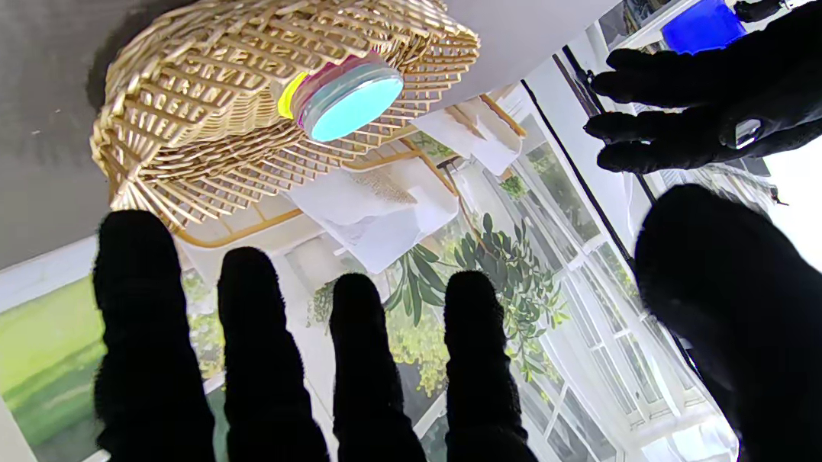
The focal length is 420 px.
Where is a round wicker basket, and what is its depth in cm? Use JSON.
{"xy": [198, 150], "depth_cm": 36.1}
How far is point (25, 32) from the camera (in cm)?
19.6
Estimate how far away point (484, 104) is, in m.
1.096
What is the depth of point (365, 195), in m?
0.710
